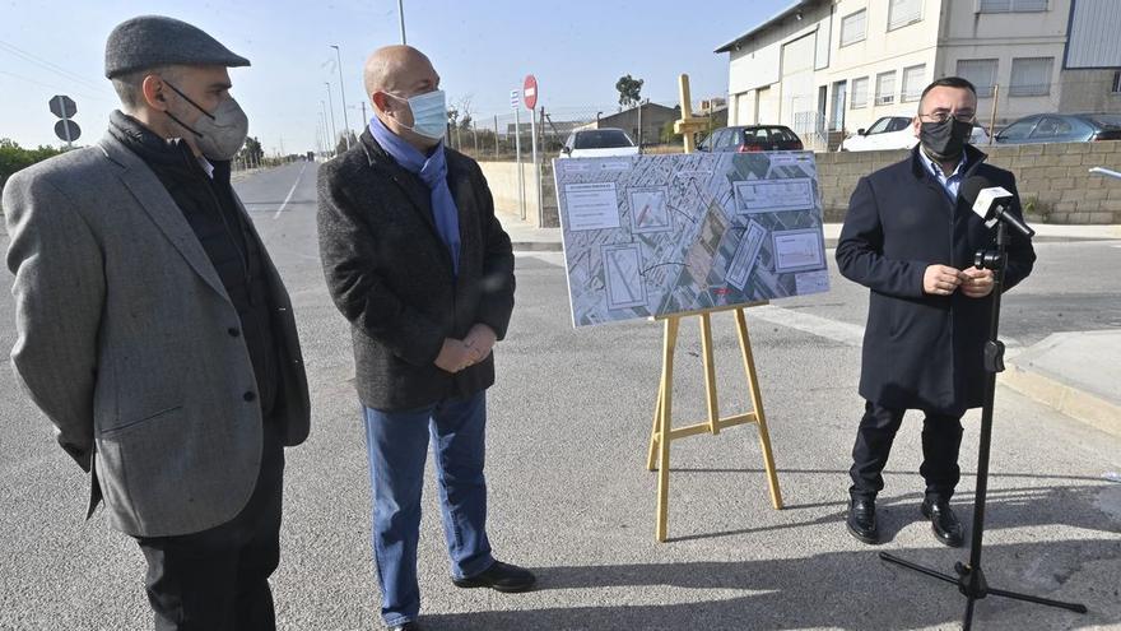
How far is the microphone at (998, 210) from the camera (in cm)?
228.3
